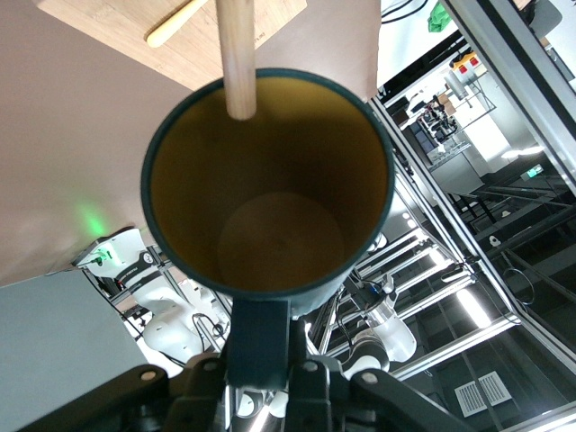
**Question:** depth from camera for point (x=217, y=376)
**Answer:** approx. 11.2 cm

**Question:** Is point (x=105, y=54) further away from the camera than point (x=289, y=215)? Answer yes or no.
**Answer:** yes

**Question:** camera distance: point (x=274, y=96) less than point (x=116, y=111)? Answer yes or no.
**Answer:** yes

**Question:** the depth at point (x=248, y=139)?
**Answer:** approx. 15.4 cm

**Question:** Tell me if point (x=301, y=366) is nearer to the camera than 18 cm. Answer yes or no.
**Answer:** yes

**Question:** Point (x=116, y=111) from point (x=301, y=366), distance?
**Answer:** approx. 55.9 cm

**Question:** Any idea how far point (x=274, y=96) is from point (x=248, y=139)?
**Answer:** approx. 2.7 cm

